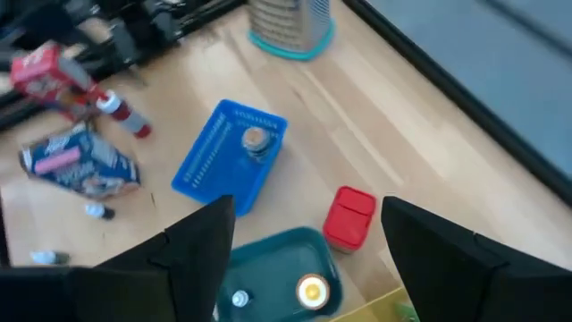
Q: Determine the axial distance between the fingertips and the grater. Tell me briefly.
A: Around 41.5 cm to go.
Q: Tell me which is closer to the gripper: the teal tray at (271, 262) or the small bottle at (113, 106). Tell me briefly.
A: Nearer: the teal tray
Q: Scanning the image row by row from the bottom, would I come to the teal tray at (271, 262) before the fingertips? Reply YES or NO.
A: YES.
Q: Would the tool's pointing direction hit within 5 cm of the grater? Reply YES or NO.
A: NO
